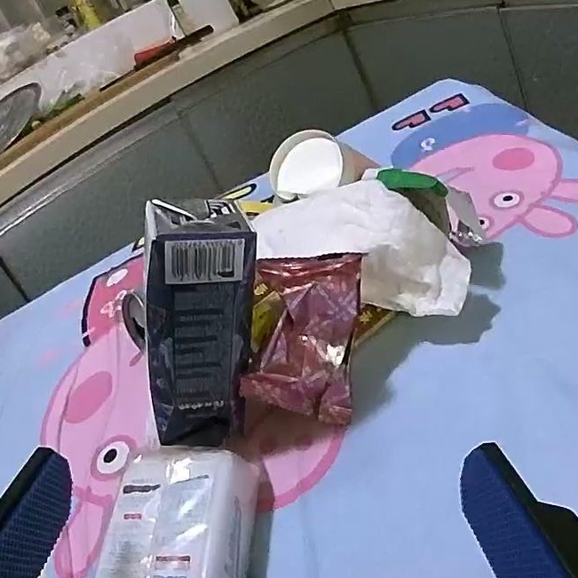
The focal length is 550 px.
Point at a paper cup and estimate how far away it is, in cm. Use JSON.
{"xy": [304, 162], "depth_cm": 33.2}
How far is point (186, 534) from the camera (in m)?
0.214
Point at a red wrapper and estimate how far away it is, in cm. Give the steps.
Pixel: (304, 345)
Opposite edges: (294, 413), (308, 259)
Size in pixels = sqrt((308 - 294)**2 + (413 - 259)**2) = 155 px
Real size ~ 7.6 cm
Depth = focal length * real size / size in pixels = 550 * 7.6 / 155 = 27.0 cm
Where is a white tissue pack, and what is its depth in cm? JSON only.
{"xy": [177, 552], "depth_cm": 20.9}
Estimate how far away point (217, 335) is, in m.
0.243
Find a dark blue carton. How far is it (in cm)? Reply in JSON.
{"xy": [194, 317], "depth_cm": 23.5}
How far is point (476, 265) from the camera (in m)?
0.308
